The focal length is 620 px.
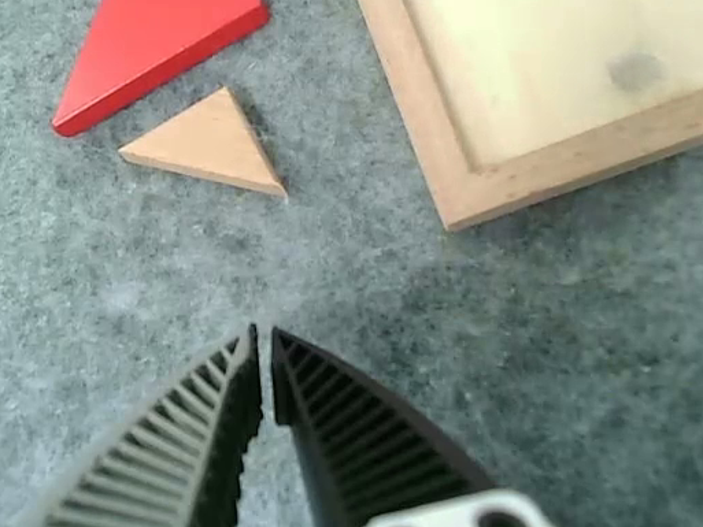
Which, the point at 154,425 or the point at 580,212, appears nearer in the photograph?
the point at 154,425

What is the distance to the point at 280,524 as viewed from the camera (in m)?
0.146

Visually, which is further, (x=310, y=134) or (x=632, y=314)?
(x=310, y=134)

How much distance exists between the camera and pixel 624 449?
134 millimetres

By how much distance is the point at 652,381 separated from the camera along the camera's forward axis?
13.6cm

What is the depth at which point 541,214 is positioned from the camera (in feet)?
0.481

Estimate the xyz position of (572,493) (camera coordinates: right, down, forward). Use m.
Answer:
(0.047, 0.049, 0.135)

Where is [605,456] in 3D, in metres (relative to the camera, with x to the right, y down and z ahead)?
(0.053, 0.041, 0.135)

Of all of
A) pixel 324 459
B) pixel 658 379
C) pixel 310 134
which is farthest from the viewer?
pixel 310 134

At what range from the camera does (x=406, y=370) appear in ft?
0.480

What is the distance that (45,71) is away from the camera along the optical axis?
18.6cm

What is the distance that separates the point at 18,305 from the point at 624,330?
157mm

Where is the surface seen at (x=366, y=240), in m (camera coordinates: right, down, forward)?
(0.004, -0.006, 0.154)

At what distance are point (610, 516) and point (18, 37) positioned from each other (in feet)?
0.689

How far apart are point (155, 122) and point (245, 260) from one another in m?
0.050

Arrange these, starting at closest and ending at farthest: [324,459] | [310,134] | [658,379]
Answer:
[324,459]
[658,379]
[310,134]

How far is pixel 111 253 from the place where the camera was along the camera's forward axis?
0.169 m

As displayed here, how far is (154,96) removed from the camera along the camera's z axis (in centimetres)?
17.5

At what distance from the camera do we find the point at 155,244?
0.166 m

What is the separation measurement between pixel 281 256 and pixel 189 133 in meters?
0.041

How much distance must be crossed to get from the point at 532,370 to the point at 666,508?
0.037 m

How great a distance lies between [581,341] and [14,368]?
14.8 cm

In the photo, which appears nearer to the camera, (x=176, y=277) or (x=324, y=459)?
(x=324, y=459)
